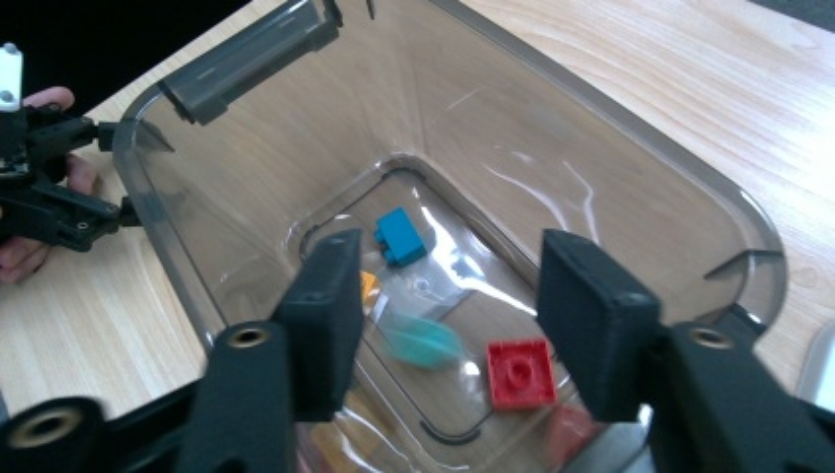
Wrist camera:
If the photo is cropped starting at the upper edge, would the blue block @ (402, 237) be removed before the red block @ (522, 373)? yes
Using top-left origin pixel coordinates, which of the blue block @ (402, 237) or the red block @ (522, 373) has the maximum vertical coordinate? the red block
